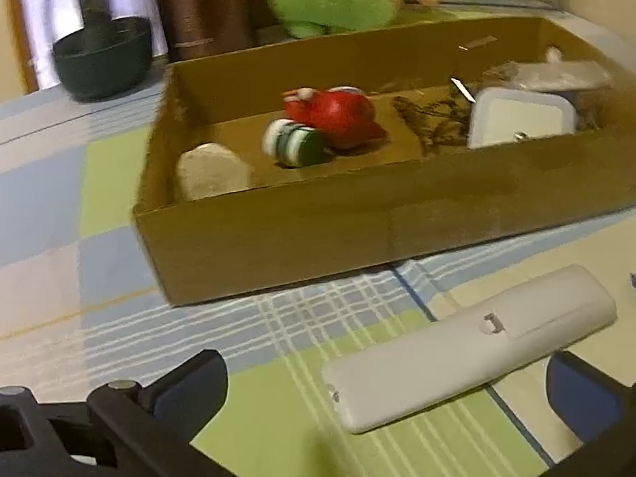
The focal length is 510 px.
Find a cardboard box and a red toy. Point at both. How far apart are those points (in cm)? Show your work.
Cardboard box: at (392, 203), depth ≈ 25.0 cm
Red toy: at (342, 113), depth ≈ 34.0 cm
Gap in the image plane ≈ 7.4 cm
Depth gap = 34.0 − 25.0 = 9.0 cm
Total distance = √(gap in the image plane² + depth gap²) = √(7.4² + 9.0²) = 11.7 cm
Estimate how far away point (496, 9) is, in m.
0.636
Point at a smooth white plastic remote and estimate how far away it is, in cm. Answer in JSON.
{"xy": [377, 384], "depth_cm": 21.3}
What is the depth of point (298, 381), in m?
0.225
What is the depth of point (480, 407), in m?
0.213
